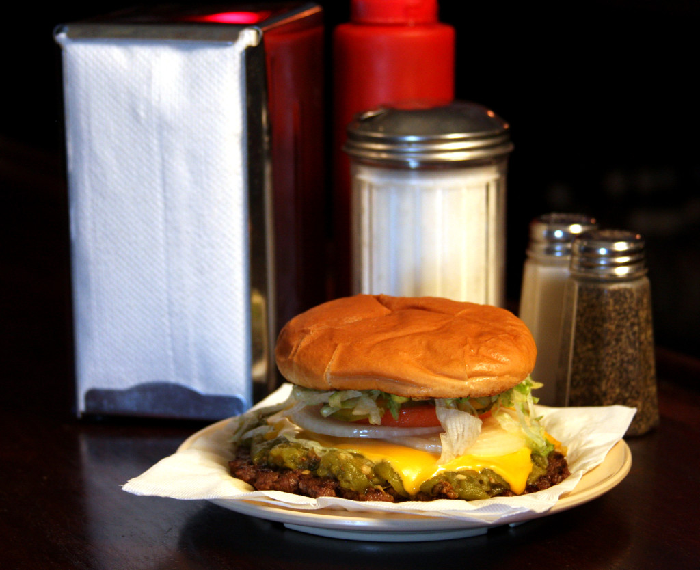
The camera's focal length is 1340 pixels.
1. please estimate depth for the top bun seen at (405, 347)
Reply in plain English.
Estimated at 57.0 centimetres.
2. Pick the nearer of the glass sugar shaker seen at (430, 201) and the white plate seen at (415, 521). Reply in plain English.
The white plate is closer to the camera.
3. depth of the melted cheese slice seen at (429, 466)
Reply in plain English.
56.1 centimetres.
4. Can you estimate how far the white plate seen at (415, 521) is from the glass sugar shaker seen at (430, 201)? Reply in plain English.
Roughly 22.6 centimetres in a straight line.
